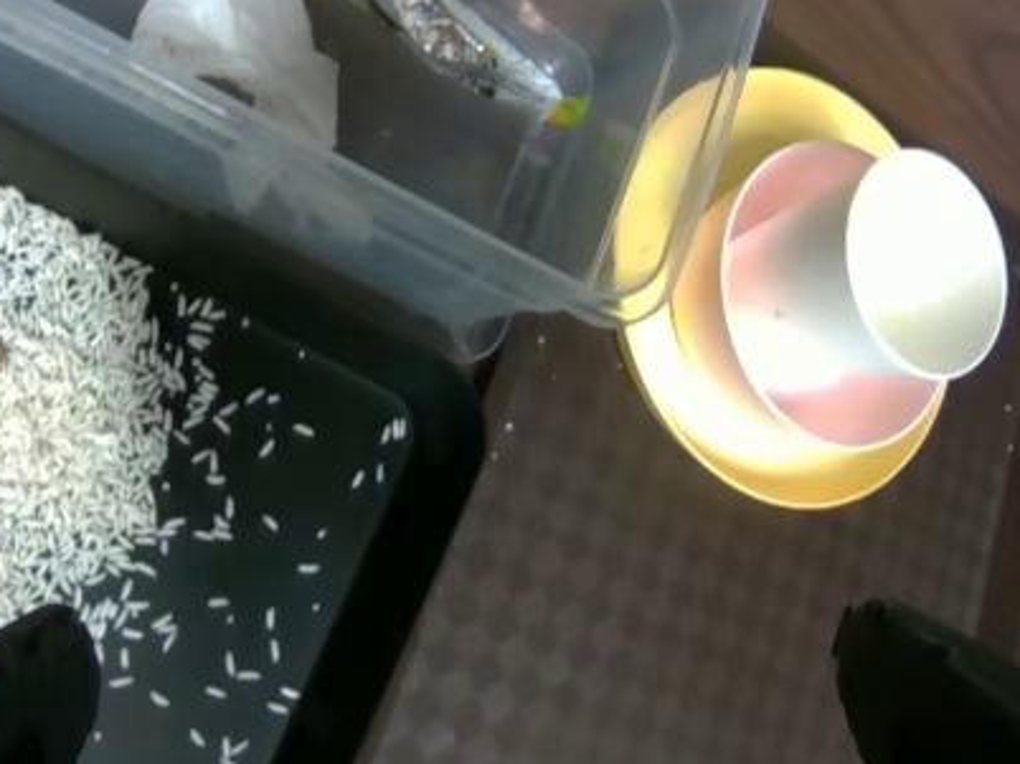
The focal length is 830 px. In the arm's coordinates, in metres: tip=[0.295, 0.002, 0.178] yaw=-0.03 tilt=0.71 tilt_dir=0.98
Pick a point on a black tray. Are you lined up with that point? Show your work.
Black tray: pixel (356, 379)
Spot straight below the gripper: (217, 528)
Offset right in the image ≈ 0.045 m
Offset up in the image ≈ 0.049 m
Image right, in the arm's axes = (cos(yaw), sin(yaw)) = (cos(-0.03), sin(-0.03)) = (1.000, -0.030)
Image up, in the arm's axes = (-sin(yaw), cos(yaw)) = (0.030, 1.000)
Move = offset right · image right + offset up · image up = 0.045 · (1.000, -0.030) + 0.049 · (0.030, 1.000) = (0.046, 0.048) m
Target = tip + move = (0.295, 0.002) + (0.046, 0.048) = (0.341, 0.050) m
Length of the move = √(0.046² + 0.048²) = 0.066 m
Lined up (within 0.02 m)? 0.066 ≥ 0.02, so no
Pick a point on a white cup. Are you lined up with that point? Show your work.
White cup: pixel (874, 293)
Spot straight below the gripper: (217, 528)
Offset right in the image ≈ 0.196 m
Offset up in the image ≈ 0.078 m
Image right, in the arm's axes = (cos(yaw), sin(yaw)) = (cos(-0.03), sin(-0.03)) = (1.000, -0.030)
Image up, in the arm's axes = (-sin(yaw), cos(yaw)) = (0.030, 1.000)
Move = offset right · image right + offset up · image up = 0.196 · (1.000, -0.030) + 0.078 · (0.030, 1.000) = (0.198, 0.072) m
Target = tip + move = (0.295, 0.002) + (0.198, 0.072) = (0.493, 0.074) m
Length of the move = √(0.198² + 0.072²) = 0.211 m
Lined up (within 0.02 m)? 0.211 ≥ 0.02, so no
